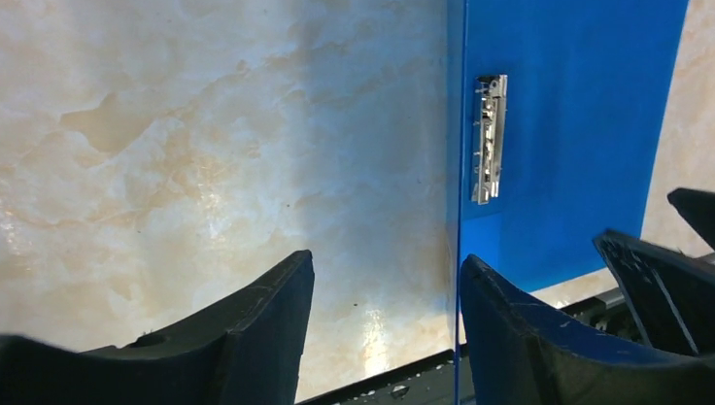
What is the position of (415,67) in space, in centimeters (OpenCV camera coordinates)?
(4.0, -9.4, 29.1)

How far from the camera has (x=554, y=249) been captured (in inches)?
16.03

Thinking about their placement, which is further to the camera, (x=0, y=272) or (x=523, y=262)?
(x=523, y=262)

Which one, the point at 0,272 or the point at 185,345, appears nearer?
the point at 185,345

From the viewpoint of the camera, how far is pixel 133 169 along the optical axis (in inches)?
9.82

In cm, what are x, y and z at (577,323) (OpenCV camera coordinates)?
(4.5, 2.5, 8.2)

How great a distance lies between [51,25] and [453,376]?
1.344 ft

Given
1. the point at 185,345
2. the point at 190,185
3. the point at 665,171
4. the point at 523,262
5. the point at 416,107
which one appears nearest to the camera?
the point at 185,345

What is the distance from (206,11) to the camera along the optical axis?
236mm

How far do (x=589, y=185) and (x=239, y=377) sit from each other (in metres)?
0.41

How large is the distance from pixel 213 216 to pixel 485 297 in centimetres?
21.1

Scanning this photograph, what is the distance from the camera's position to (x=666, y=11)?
0.36 metres

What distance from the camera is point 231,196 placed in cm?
27.5

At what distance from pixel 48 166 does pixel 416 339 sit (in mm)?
301

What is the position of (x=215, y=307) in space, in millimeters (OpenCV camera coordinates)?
(-32, 24, 97)

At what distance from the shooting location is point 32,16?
0.695 ft

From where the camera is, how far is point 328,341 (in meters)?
0.34

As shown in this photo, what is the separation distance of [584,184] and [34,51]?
0.42m

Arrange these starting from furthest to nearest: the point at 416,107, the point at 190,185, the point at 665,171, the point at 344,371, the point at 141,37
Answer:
the point at 665,171
the point at 344,371
the point at 416,107
the point at 190,185
the point at 141,37

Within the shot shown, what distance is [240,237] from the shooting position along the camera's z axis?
28.7cm

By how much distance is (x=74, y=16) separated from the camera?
0.22 meters

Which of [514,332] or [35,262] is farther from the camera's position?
[35,262]

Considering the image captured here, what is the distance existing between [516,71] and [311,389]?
12.21 inches
